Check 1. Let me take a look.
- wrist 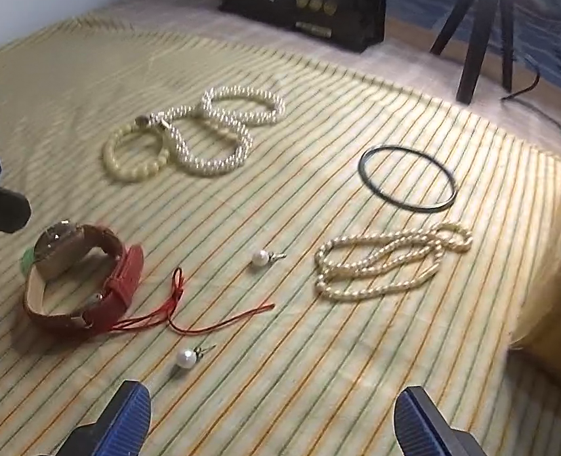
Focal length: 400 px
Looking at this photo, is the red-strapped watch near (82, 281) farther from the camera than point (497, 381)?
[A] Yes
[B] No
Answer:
A
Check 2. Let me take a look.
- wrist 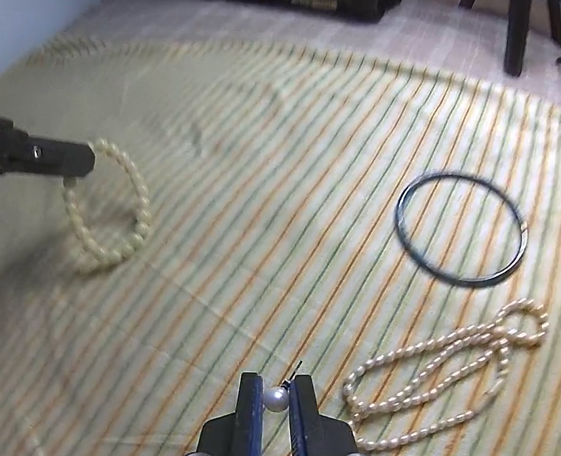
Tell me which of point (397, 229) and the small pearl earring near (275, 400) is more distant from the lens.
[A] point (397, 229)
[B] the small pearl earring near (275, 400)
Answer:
A
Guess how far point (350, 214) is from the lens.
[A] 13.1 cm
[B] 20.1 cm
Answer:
B
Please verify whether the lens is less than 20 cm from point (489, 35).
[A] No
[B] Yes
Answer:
A
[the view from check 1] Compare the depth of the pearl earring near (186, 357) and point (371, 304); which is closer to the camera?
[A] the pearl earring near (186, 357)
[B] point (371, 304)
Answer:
A
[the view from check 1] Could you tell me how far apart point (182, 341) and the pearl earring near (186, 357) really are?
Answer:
1.3 cm
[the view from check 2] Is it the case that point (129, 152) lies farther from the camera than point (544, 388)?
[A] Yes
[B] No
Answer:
A
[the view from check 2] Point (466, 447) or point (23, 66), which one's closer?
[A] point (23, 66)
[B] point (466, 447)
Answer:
B
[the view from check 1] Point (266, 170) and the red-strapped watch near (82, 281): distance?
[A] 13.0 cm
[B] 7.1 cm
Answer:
A
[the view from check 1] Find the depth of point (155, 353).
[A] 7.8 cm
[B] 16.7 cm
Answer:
B
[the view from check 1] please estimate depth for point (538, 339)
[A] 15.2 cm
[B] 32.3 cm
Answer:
A
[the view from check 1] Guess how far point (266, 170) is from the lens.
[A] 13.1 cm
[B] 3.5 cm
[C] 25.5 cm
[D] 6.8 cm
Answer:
C
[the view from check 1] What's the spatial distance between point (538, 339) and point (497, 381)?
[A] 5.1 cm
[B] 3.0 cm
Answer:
B
